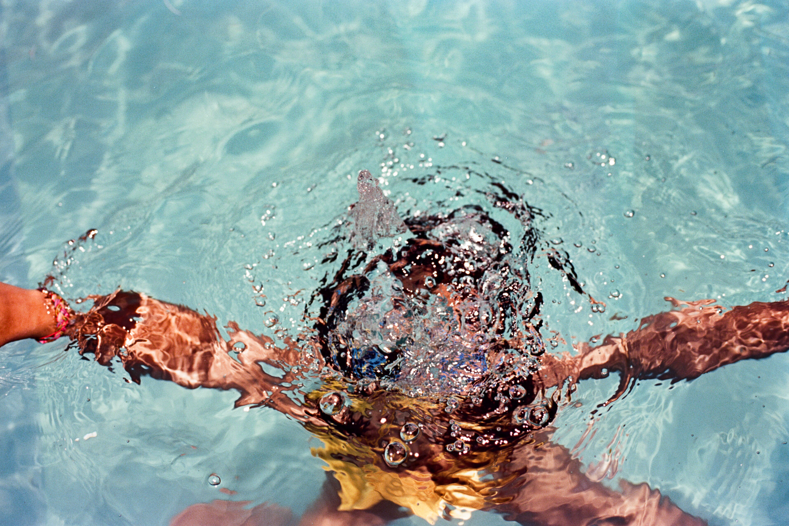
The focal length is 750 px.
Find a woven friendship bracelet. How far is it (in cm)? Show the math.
Location: (57, 313)
Edges: (55, 293), (56, 339)
Size in the image = √((56 − 55)² + (339 − 293)²) = 46 px
Actual size ≈ 5.2 cm
Depth = focal length × actual size ÷ size in the image = 750 × 5.2 ÷ 46 = 84.8 cm
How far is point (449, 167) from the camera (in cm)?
102.8
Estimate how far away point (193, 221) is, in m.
1.009
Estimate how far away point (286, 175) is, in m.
1.040
